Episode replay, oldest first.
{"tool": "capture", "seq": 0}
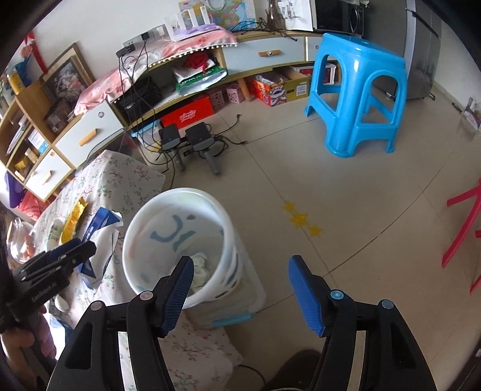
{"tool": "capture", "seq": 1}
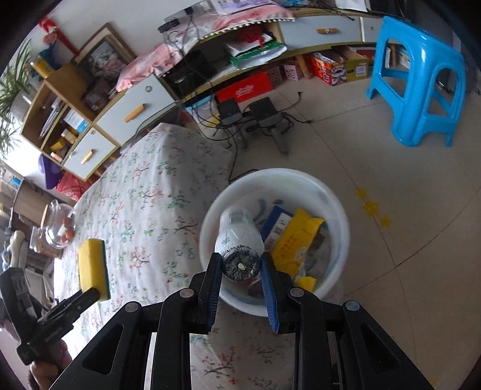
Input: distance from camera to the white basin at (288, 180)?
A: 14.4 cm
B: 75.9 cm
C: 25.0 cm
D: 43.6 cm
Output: C: 25.0 cm
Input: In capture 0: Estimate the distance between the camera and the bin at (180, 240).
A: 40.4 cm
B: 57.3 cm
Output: A: 40.4 cm
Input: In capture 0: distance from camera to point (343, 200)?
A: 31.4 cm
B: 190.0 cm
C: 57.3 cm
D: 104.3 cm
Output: C: 57.3 cm
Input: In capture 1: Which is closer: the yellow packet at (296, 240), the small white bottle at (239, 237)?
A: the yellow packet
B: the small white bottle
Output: B: the small white bottle
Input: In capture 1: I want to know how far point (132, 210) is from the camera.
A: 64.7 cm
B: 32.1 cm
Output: B: 32.1 cm
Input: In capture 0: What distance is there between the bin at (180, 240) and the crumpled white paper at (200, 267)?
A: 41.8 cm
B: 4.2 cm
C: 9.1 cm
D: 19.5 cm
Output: C: 9.1 cm
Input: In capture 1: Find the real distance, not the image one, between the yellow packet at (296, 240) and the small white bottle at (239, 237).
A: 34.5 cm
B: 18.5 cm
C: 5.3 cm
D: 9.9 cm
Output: B: 18.5 cm
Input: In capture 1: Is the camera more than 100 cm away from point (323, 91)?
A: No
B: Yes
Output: A: No
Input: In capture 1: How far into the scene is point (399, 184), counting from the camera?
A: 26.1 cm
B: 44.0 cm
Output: B: 44.0 cm
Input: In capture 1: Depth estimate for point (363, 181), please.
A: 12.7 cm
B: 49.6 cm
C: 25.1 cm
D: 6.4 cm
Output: B: 49.6 cm
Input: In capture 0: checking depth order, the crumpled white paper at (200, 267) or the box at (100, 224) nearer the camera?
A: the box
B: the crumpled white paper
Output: A: the box
